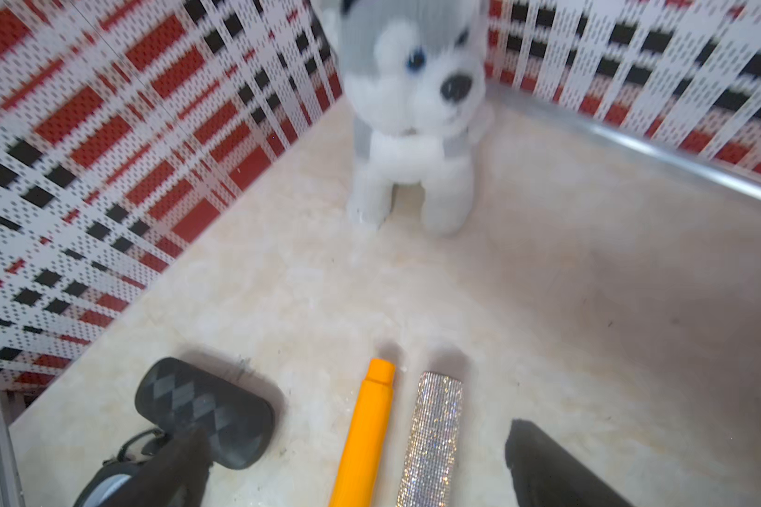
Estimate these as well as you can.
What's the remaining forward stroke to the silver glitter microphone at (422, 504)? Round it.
about 7 cm
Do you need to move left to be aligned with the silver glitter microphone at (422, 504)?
nope
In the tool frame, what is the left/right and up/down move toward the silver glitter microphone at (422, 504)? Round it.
right: 5 cm, then down: 16 cm
